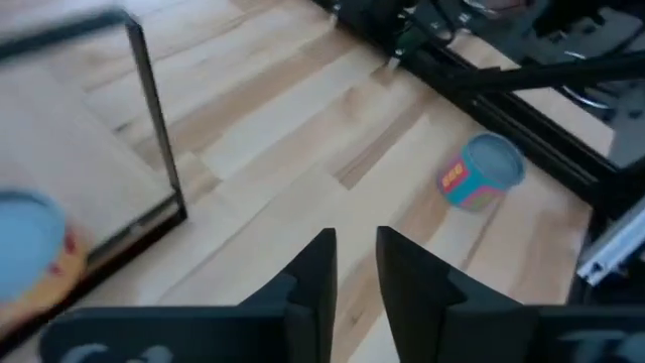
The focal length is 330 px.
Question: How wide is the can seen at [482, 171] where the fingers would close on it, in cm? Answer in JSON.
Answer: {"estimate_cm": 5.9}

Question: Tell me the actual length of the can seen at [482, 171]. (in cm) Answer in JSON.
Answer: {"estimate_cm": 8.5}

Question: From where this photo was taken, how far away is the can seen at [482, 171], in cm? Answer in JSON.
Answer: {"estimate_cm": 30.2}

